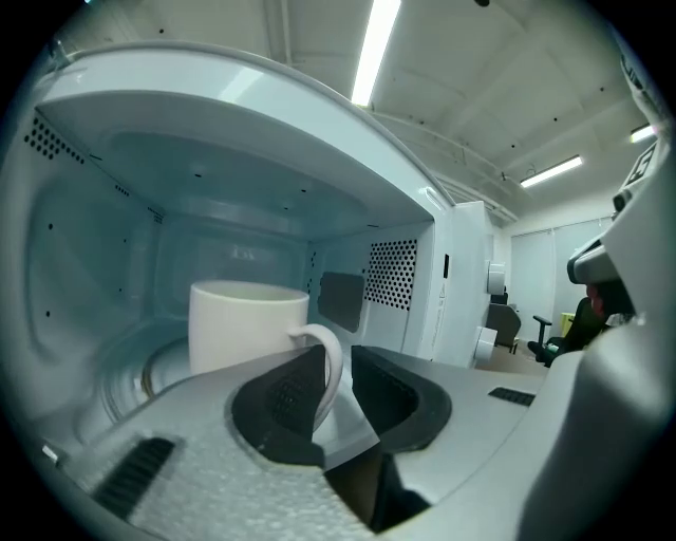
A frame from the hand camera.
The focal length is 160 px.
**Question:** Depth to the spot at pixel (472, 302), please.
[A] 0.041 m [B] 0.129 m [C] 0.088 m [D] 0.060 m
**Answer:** [B]

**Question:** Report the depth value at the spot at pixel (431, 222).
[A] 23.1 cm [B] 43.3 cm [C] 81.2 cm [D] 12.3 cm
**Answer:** [D]

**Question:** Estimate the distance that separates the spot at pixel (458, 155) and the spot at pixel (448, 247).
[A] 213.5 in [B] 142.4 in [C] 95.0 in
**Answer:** [B]

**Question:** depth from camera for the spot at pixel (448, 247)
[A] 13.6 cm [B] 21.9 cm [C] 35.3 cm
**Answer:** [A]

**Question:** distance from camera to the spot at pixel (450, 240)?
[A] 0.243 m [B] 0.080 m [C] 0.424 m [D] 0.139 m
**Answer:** [D]

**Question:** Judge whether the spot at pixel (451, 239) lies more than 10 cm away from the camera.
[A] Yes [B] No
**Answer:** [A]

